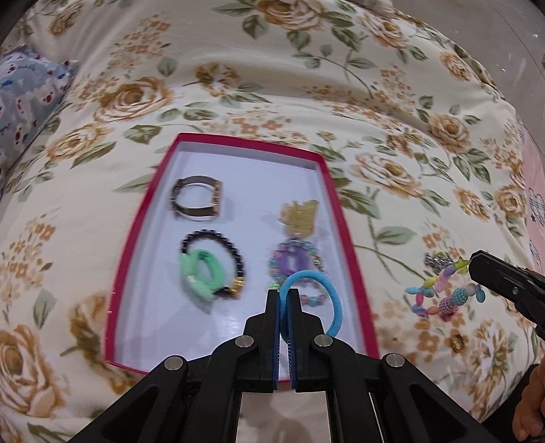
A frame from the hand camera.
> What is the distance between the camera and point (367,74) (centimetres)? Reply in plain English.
Maybe 45.9 cm.
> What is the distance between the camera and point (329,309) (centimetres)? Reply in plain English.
Maybe 19.9 cm.
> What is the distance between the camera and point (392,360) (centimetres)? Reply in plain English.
Maybe 6.0 cm.
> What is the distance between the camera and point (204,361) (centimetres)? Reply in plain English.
Maybe 6.9 cm.
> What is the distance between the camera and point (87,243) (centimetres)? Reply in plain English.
Maybe 19.4 cm.
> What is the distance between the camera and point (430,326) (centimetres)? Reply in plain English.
Maybe 18.9 cm.
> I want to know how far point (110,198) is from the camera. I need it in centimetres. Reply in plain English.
I'd estimate 23.5 cm.
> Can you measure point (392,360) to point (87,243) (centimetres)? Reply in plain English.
28.4 cm
